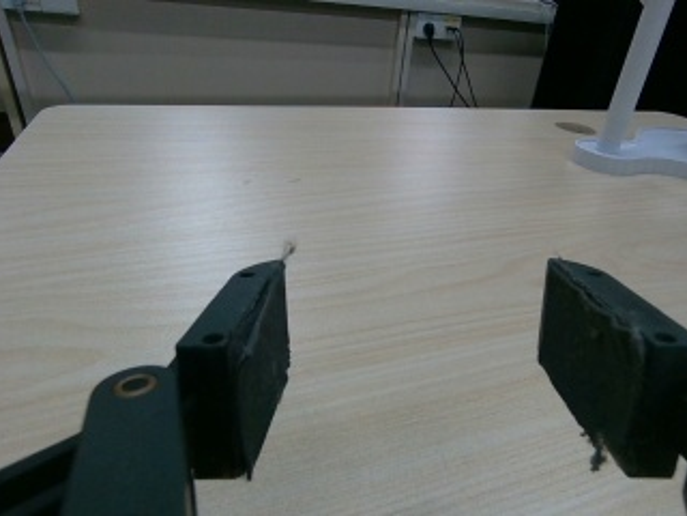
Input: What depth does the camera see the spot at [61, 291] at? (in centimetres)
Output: 20.3 centimetres.
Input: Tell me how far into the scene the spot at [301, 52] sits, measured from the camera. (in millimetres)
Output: 1417 millimetres.
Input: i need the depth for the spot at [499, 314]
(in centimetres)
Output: 21.0 centimetres.
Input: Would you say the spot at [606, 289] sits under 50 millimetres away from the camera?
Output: No.
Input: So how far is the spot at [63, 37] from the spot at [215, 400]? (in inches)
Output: 59.8 inches.
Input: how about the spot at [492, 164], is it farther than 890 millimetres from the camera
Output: No.
